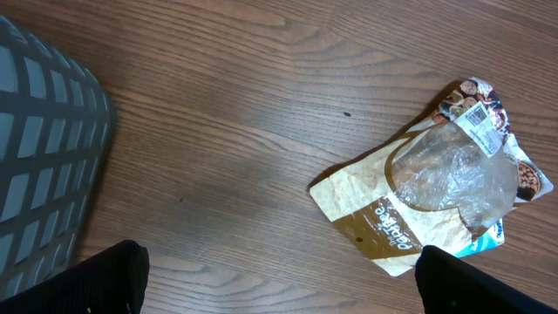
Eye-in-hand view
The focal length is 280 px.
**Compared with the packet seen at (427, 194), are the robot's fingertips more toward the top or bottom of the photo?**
bottom

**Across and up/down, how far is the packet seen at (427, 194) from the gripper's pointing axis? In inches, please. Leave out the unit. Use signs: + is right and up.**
(+6, -3)

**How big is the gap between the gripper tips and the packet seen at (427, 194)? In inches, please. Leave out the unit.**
9

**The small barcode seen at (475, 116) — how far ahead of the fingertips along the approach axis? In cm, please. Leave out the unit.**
21

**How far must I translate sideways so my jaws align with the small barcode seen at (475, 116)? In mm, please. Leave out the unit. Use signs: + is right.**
+200

